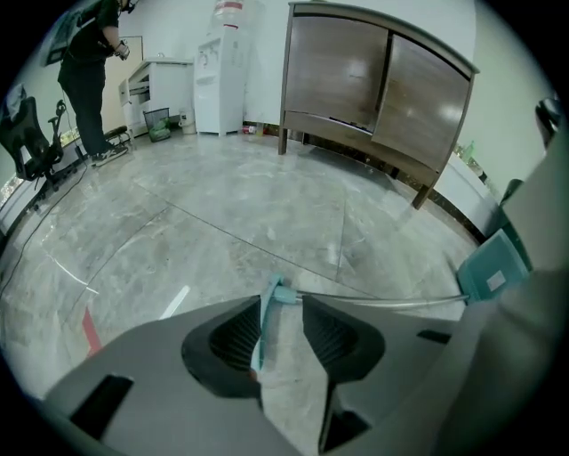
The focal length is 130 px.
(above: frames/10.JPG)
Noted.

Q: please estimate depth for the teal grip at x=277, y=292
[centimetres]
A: 16.7 centimetres.
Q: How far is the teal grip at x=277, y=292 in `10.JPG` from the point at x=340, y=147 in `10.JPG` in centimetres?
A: 110.8 centimetres.
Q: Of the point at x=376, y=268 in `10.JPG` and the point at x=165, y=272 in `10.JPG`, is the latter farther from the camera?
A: No.
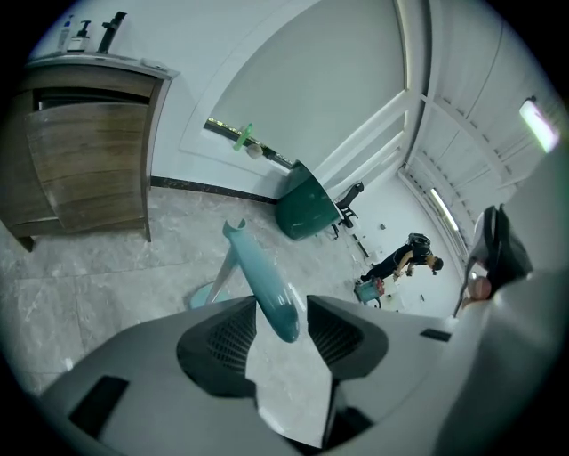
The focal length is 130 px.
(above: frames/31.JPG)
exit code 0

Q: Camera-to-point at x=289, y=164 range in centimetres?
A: 156.3 centimetres.
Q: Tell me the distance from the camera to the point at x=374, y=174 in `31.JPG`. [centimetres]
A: 277.6 centimetres.
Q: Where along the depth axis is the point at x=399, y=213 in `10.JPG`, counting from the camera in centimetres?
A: 43.7 centimetres.
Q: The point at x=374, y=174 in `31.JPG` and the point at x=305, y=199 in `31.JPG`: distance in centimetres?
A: 283.6 centimetres.
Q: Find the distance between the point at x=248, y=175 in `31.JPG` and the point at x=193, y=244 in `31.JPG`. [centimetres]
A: 77.9 centimetres.
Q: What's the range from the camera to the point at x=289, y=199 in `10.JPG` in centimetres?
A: 35.6 centimetres.
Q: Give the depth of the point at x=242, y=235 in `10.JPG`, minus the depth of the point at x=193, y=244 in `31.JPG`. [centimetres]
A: -51.4 centimetres.
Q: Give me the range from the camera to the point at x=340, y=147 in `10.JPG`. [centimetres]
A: 88.4 centimetres.
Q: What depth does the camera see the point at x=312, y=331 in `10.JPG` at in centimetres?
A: 9.0 centimetres.
